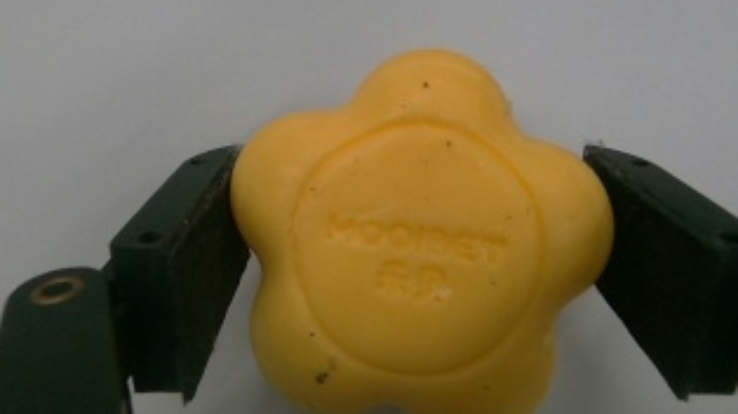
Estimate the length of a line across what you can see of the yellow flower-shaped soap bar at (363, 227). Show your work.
Physical span ≈ 5.7 cm
Endpoints: (233, 207), (602, 266)
Span in pixels = √((602 − 233)² + (266 − 207)²) = 374 px
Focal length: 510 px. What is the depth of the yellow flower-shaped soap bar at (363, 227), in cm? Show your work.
Depth = focal length × physical span ÷ span in pixels = 510 × 5.7 ÷ 374 = 7.8 cm
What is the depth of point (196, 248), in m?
0.073
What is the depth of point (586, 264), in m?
0.075
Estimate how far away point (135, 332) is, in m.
0.068
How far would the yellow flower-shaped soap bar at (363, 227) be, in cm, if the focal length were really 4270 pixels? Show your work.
Depth = focal length × physical span ÷ span in pixels = 4270 × 5.7 ÷ 374 = 65.1 cm
